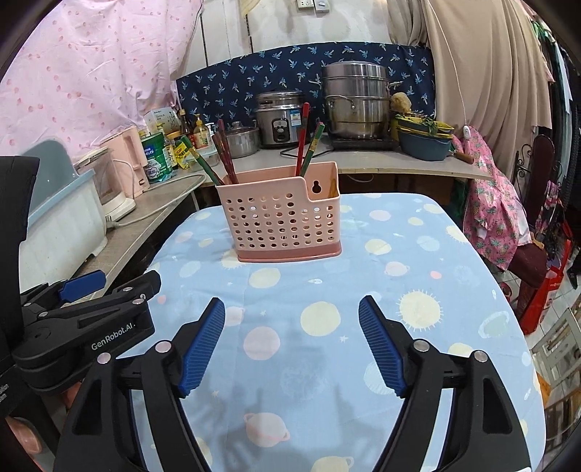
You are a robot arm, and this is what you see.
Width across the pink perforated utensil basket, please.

About 7.0 in.

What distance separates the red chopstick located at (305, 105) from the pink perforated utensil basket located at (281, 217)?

About 6.7 in.

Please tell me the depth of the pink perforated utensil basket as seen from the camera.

About 13.4 in.

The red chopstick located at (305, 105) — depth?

About 10.4 in.

